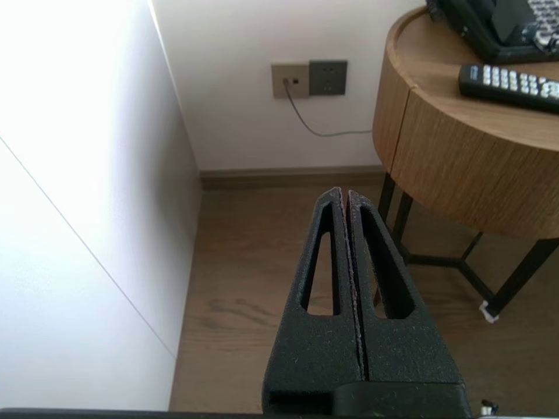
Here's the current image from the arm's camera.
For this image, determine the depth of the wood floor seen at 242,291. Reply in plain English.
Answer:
In camera coordinates, the wood floor seen at 242,291 has a depth of 91.4 centimetres.
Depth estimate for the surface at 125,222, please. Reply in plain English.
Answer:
From where the picture was taken, the surface at 125,222 is about 58.5 centimetres away.
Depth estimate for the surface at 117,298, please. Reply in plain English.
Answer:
From where the picture was taken, the surface at 117,298 is about 55.5 centimetres away.
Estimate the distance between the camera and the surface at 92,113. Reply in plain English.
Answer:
The surface at 92,113 appears at a camera distance of 49.9 centimetres.
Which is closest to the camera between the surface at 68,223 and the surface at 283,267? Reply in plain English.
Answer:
Of the surface at 283,267 and the surface at 68,223, the one nearer the lens is the surface at 68,223.
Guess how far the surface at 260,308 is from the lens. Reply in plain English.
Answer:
The range from the camera to the surface at 260,308 is 88.6 centimetres.
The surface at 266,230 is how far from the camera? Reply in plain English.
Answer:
From the viewpoint of this photo, the surface at 266,230 is 101.8 centimetres away.
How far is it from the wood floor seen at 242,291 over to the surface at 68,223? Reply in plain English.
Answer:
From the wood floor seen at 242,291 to the surface at 68,223 it is 52.8 centimetres.
